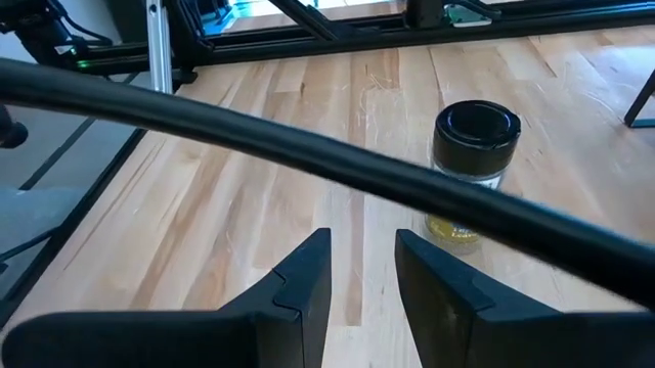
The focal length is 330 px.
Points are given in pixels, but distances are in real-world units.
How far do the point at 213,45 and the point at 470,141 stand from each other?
1.526 ft

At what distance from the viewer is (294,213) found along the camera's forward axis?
0.938ft

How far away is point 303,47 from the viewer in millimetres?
482

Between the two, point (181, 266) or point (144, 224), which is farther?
point (144, 224)

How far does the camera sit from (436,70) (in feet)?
1.363

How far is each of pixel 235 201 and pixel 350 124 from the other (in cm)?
14.8

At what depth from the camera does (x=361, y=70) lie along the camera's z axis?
44.0 centimetres

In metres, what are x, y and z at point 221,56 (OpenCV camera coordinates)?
(-0.168, -0.197, 0.498)

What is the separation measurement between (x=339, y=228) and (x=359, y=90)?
208mm

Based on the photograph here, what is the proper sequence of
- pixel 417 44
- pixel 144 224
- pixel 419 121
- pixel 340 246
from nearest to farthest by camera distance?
pixel 340 246 → pixel 144 224 → pixel 419 121 → pixel 417 44

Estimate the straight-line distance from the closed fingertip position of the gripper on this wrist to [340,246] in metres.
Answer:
0.151

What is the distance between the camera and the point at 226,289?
0.801ft

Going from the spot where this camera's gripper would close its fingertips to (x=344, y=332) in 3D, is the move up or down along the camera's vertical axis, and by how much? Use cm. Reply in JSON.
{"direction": "down", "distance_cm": 7.5}

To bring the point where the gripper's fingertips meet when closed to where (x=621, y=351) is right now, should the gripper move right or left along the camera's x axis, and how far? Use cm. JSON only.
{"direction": "right", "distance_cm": 2.1}

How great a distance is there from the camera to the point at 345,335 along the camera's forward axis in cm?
21.2

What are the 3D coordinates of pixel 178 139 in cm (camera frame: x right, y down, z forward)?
(-17.9, -5.5, 38.3)

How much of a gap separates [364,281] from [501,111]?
0.140m

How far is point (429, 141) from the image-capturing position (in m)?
0.327

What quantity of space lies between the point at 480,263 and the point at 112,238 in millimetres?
306

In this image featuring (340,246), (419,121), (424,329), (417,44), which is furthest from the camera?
(417,44)

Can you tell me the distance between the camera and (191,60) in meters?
0.499

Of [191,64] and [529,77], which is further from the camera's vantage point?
[191,64]

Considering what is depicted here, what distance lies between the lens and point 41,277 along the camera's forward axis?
0.272 m

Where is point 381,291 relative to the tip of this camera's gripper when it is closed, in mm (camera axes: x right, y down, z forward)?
(23, 54, 119)

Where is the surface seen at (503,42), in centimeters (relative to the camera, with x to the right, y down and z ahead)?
(22.9, -19.4, 44.1)

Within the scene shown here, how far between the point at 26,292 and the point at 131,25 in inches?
18.68
